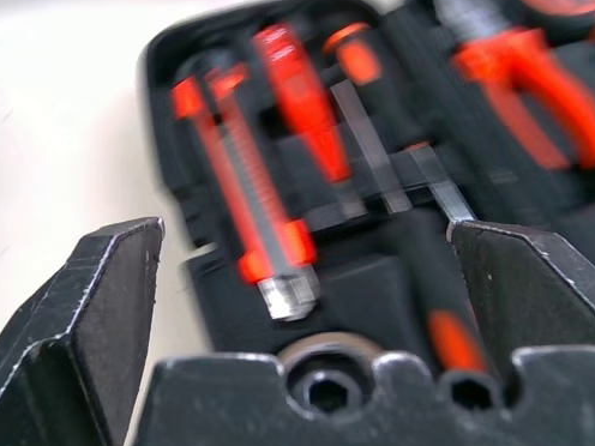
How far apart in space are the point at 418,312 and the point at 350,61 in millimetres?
137

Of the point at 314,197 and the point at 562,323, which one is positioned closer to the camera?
the point at 562,323

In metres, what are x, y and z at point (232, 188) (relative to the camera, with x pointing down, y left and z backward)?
(-0.016, 0.030, -0.214)

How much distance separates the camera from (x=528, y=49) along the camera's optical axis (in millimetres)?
254

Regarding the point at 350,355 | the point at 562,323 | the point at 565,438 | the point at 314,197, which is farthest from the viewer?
the point at 314,197

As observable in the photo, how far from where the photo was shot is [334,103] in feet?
0.80

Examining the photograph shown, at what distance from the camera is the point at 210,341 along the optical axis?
0.601 feet

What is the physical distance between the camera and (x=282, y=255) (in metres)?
0.20

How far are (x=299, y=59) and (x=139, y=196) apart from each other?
114mm

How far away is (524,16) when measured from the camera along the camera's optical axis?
0.888 ft

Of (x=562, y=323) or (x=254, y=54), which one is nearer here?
(x=562, y=323)

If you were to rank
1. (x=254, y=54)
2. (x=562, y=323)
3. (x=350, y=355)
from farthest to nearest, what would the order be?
(x=254, y=54)
(x=350, y=355)
(x=562, y=323)

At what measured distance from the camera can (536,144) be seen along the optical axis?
0.759ft

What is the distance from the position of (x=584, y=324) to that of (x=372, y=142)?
0.570 feet

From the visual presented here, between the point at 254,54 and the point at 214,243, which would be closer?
the point at 214,243

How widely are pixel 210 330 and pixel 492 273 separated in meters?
0.12

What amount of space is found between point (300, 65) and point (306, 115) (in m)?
0.04

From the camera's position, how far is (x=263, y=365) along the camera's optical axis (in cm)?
5.3

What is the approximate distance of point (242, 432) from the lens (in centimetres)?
4.5

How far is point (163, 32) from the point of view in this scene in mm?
252

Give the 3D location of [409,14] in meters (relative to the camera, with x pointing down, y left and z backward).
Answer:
(-0.120, -0.065, -0.274)

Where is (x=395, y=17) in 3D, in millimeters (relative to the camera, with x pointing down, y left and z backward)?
(-117, -55, -270)

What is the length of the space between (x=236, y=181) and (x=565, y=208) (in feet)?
0.48
